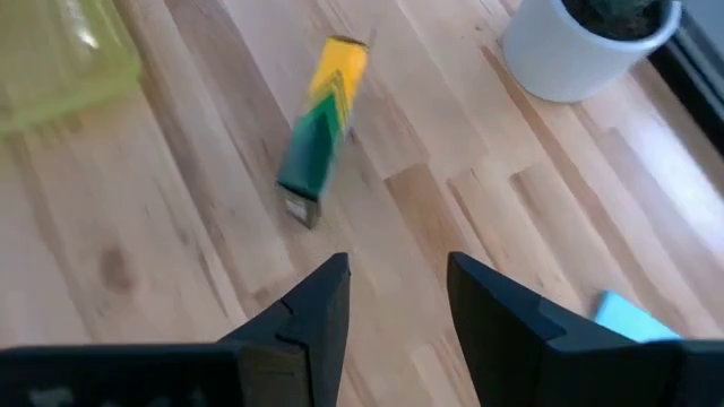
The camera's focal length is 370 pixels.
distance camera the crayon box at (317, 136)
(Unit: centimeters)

Maybe 20.6 centimeters.

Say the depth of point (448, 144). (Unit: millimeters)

Estimated at 295 millimeters.

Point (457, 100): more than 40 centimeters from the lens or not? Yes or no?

no

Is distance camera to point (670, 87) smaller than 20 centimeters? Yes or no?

no

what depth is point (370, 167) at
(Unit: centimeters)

Its depth is about 28.4 centimeters.

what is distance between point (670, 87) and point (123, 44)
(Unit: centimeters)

I'd say 47.0 centimeters.

